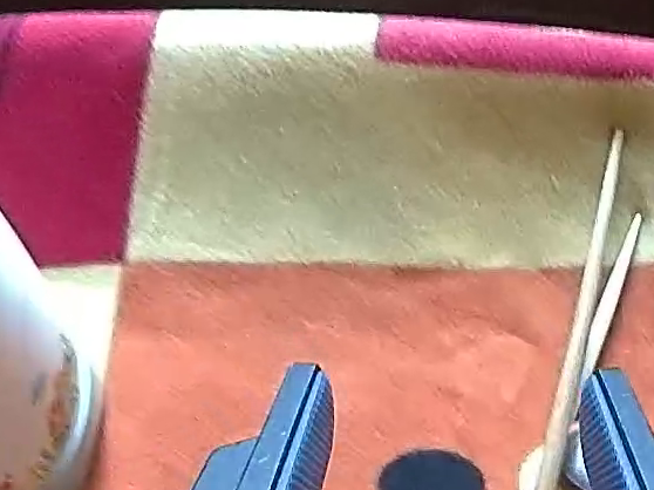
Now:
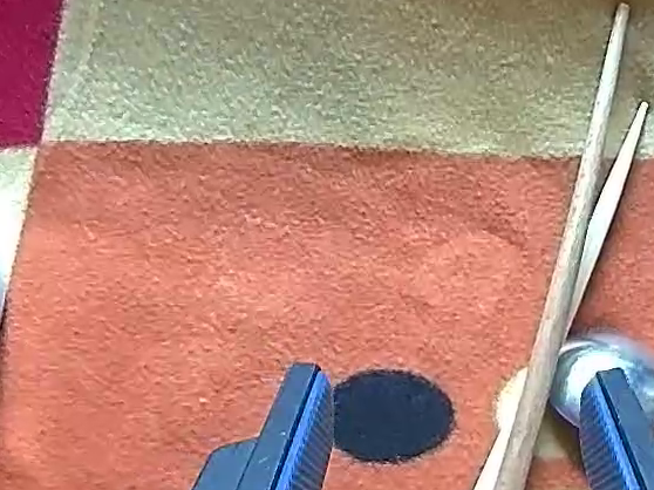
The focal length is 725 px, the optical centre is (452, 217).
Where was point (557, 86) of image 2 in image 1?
[563, 206]
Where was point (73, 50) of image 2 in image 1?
[150, 181]
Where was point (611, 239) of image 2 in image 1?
[612, 334]
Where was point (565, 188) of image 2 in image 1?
[572, 292]
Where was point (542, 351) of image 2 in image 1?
[555, 429]
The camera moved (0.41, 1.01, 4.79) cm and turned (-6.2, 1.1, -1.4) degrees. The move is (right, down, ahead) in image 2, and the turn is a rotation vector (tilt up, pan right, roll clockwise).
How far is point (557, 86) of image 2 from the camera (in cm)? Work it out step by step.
In image 1: (563, 206)
Lens distortion: small
Without the rotation = (563, 206) rotated by (6.2, -1.1, 1.4) degrees = (551, 130)
Disparity in y = 130 − 86 = 44 px
Pixels from centre = 130 − 217 = -87 px
Depth = (focal length × move down − pixels from centre × move ahead) / disparity = (725 × 1.01 − (-87) × 4.79) / 44 = (732.25 − (-416.73)) / 44 = 1148.98 / 44 = 26.1 cm
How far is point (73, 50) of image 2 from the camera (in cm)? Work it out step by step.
In image 1: (150, 181)
Lens distortion: too large to triangulate
Estimated depth ≈ 21.7 cm
